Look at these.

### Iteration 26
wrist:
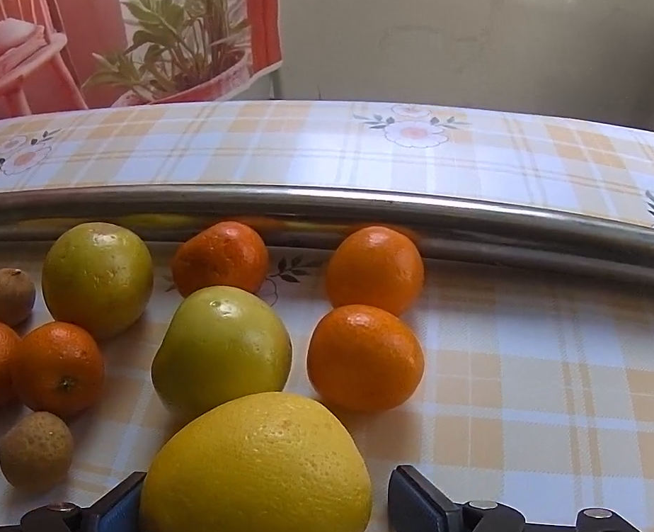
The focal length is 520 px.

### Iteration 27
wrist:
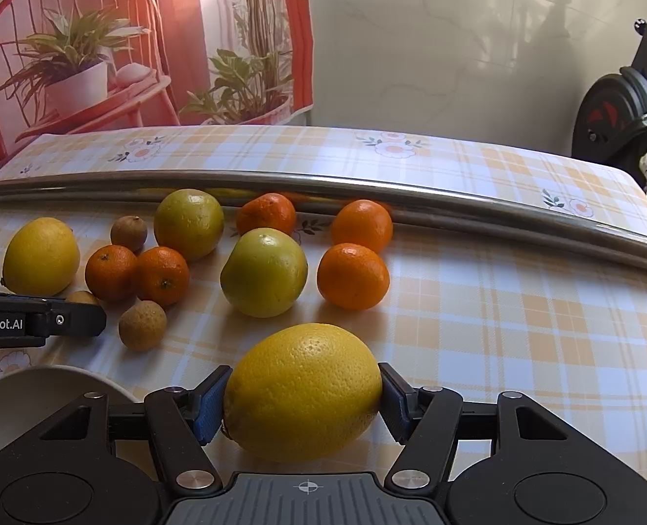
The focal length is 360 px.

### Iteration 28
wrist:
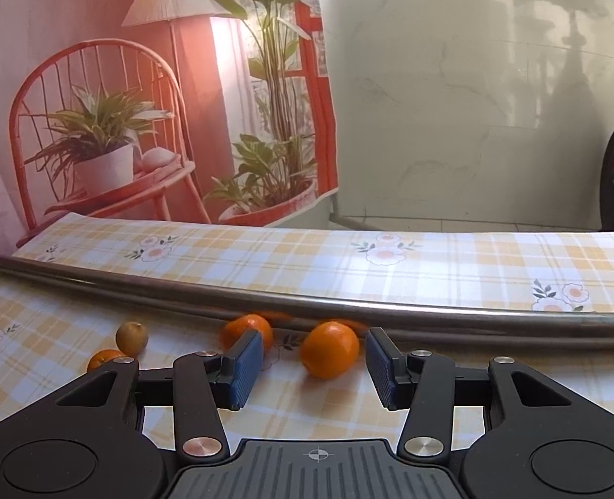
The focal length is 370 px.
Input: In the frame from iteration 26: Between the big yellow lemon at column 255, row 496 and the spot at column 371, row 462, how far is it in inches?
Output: 2.6 inches
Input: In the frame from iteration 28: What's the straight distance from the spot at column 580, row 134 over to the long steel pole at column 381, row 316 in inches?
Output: 50.4 inches
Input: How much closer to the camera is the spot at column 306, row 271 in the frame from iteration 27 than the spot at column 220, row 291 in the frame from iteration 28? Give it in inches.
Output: 4.3 inches
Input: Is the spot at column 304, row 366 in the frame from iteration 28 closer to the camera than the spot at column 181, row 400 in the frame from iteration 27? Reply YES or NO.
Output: NO
